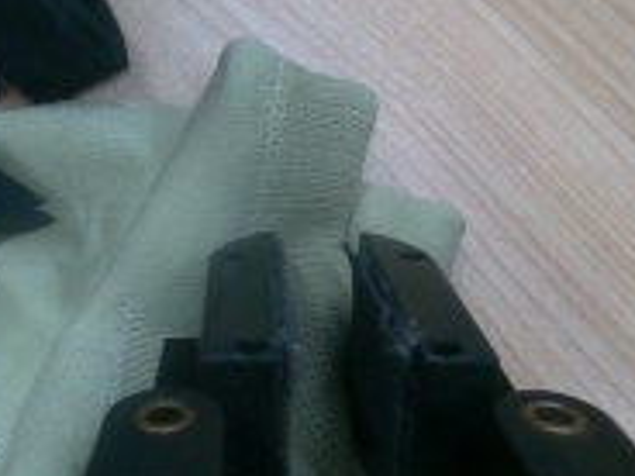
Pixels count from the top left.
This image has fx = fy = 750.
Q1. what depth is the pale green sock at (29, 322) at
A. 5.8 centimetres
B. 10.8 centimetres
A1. B.

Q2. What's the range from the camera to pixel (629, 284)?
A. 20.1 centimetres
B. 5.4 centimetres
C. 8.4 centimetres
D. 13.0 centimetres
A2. D.

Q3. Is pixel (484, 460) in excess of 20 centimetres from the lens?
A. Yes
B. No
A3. B.

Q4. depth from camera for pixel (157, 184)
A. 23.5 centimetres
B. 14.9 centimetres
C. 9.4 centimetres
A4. C.

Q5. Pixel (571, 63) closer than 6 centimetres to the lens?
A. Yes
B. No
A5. B.

